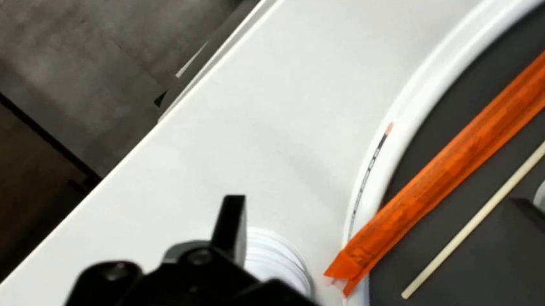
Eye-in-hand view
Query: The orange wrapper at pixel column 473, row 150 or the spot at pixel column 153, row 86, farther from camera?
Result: spot at pixel column 153, row 86
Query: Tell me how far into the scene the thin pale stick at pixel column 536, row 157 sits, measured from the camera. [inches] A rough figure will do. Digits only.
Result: 11
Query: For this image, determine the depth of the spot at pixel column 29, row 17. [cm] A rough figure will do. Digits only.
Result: 115
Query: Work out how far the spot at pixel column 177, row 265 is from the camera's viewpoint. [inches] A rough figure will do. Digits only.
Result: 4
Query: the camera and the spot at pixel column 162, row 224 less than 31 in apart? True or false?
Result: true
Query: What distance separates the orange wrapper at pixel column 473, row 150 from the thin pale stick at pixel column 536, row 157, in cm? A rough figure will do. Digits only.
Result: 4
